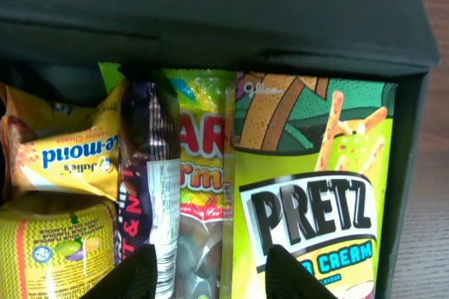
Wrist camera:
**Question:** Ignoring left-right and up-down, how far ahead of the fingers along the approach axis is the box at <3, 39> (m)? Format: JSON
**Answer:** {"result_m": 0.047}

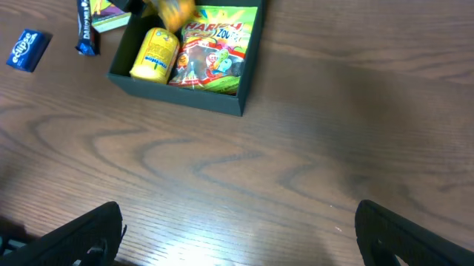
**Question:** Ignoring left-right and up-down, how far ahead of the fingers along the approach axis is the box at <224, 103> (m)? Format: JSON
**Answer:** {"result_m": 0.264}

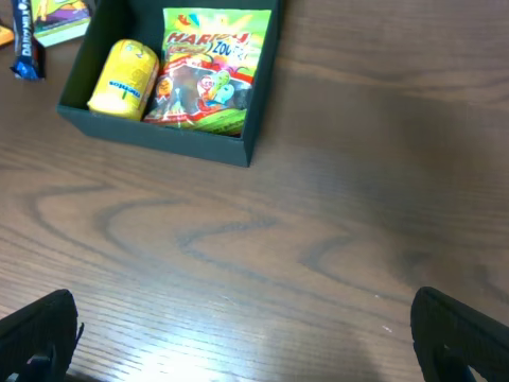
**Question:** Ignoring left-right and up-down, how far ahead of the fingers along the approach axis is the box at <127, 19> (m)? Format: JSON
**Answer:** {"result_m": 0.412}

